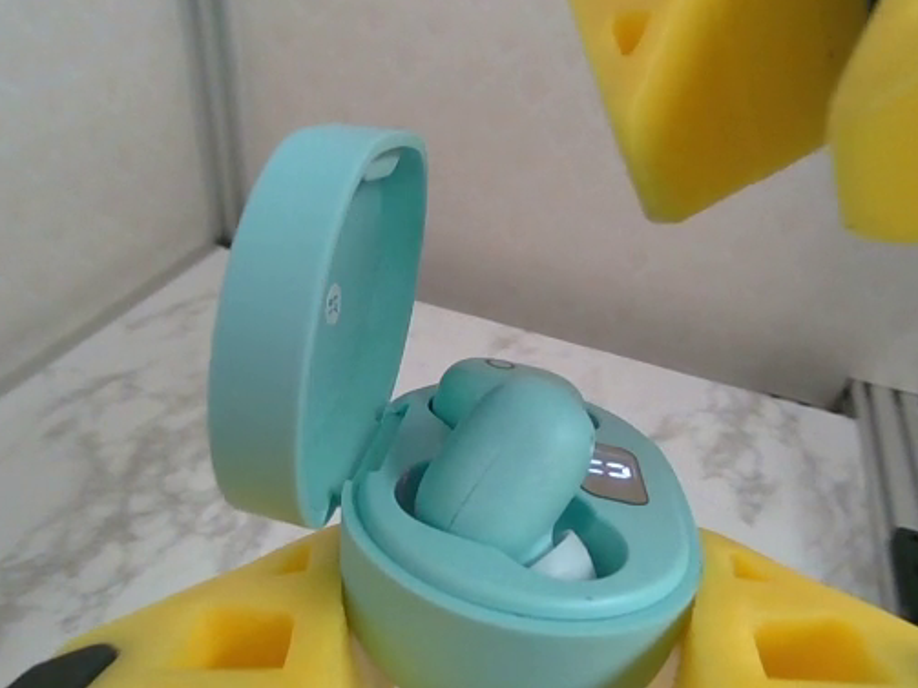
- Does nudging the teal earbud at x=510, y=468 on its left side, as the camera sees it, move it closer or farther, relative to the round lid?
- farther
- If the teal earbud at x=510, y=468 and the round lid swapped places, on which side of the teal earbud at x=510, y=468 would the round lid then be in the image, right or left?
- right
